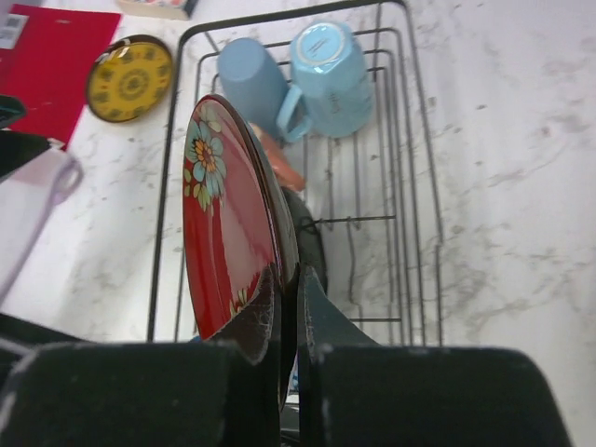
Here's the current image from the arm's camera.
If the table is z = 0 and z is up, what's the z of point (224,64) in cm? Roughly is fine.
13
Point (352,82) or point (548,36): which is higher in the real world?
point (352,82)
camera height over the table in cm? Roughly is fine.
42
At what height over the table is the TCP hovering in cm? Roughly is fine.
27
